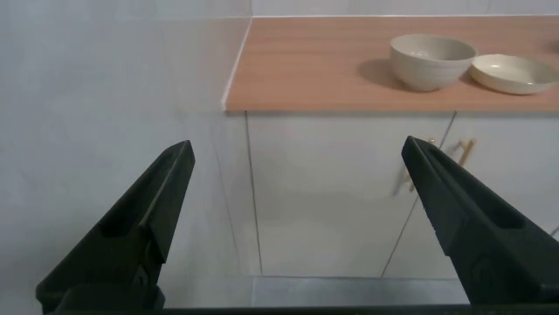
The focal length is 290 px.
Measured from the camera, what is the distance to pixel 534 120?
1.583 feet

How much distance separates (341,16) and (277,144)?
1.892 feet

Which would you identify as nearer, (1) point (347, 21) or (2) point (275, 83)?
(2) point (275, 83)

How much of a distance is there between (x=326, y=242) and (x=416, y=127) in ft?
1.224

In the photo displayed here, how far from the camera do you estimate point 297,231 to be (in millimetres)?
692

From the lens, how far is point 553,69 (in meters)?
0.536

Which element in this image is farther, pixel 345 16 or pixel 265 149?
pixel 345 16

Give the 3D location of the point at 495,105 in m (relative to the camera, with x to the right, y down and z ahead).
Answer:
(0.353, -0.088, 0.452)

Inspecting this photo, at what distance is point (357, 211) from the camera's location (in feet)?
2.104

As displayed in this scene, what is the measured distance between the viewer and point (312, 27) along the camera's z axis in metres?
0.779

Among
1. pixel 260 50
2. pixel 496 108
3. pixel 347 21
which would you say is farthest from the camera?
pixel 347 21

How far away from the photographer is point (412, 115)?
0.476 meters

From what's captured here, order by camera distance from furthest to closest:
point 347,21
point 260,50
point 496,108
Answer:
point 347,21 > point 260,50 > point 496,108

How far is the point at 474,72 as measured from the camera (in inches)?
20.34

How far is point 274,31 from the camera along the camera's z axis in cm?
74.4

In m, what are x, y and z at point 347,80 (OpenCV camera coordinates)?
(0.128, -0.148, 0.524)

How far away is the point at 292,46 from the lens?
661 millimetres

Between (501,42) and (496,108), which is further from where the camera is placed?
(501,42)

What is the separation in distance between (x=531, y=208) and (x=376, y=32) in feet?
1.860

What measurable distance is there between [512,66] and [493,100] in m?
0.165

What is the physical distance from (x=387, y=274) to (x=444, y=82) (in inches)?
23.63

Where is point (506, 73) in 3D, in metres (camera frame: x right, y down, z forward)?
(0.452, -0.170, 0.551)

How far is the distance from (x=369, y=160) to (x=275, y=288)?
65.4 centimetres
